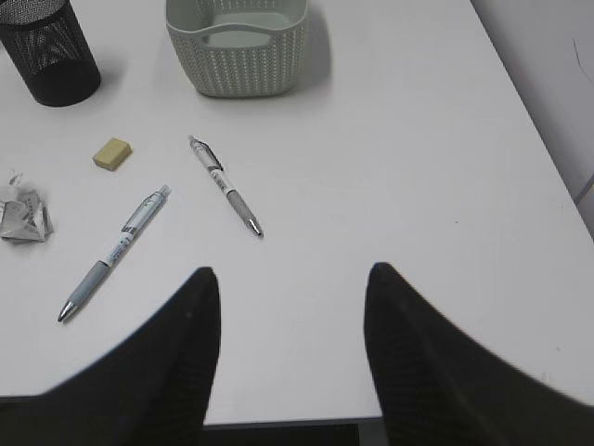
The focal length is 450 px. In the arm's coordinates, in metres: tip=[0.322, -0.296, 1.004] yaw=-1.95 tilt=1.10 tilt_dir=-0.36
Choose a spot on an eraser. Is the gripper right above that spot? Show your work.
Eraser: at (116, 150)
Spot straight below the gripper: below the image
Gap right in the image ≈ -0.181 m
Gap up in the image ≈ 0.273 m
Image right, in the arm's axes = (cos(yaw), sin(yaw)) = (cos(-1.95), sin(-1.95)) = (-0.370, -0.929)
Image up, in the arm's axes = (-sin(yaw), cos(yaw)) = (0.929, -0.370)
Move = gap right * image right + gap up * image up = -0.181 * (-0.370, -0.929) + 0.273 * (0.929, -0.370) = (0.321, 0.067) m
Goal = tip + move = (0.322, -0.296) + (0.321, 0.067) = (0.643, -0.229) m
Distance to move = sqrt(0.321^2 + 0.067^2) = 0.328 m
Lined up (within 0.02 m)? 0.328 >= 0.02, so no
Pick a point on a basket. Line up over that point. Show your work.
Basket: at (239, 48)
Spot straight below the gripper: below the image
Gap right in the image ≈ -0.054 m
Gap up in the image ≈ 0.350 m
Image right, in the arm's axes = (cos(yaw), sin(yaw)) = (cos(-1.95), sin(-1.95)) = (-0.370, -0.929)
Image up, in the arm's axes = (-sin(yaw), cos(yaw)) = (0.929, -0.370)
Move = gap right * image right + gap up * image up = -0.054 * (-0.370, -0.929) + 0.350 * (0.929, -0.370) = (0.345, -0.079) m
Goal = tip + move = (0.322, -0.296) + (0.345, -0.079) = (0.667, -0.375) m
Distance to move = sqrt(0.345^2 + (-0.079)^2) = 0.354 m
Lined up already (within 0.02 m)? 0.354 >= 0.02, so no
